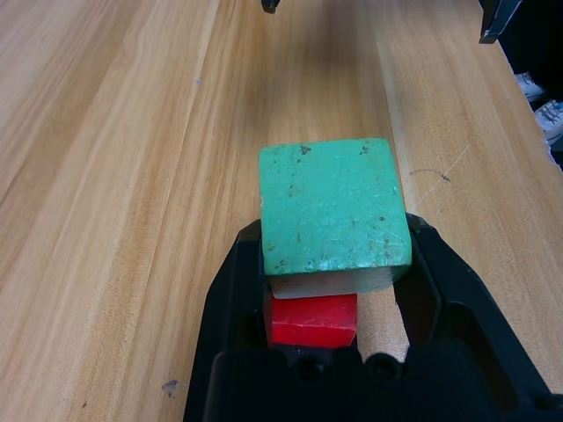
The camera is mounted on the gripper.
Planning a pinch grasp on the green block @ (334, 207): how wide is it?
3.9 cm
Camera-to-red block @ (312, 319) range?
12.6 cm
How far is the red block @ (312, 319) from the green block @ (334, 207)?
5.1 cm
